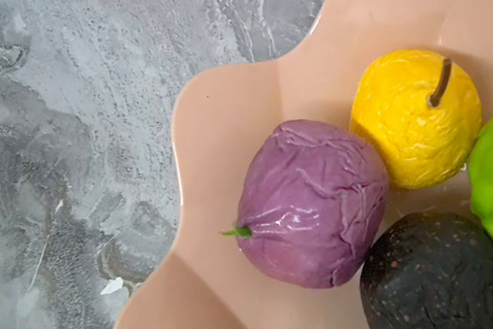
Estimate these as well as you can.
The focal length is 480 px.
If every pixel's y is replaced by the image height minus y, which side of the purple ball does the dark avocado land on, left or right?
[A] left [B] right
B
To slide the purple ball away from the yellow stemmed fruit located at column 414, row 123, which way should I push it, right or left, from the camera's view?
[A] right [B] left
B
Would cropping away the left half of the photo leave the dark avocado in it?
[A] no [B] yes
B
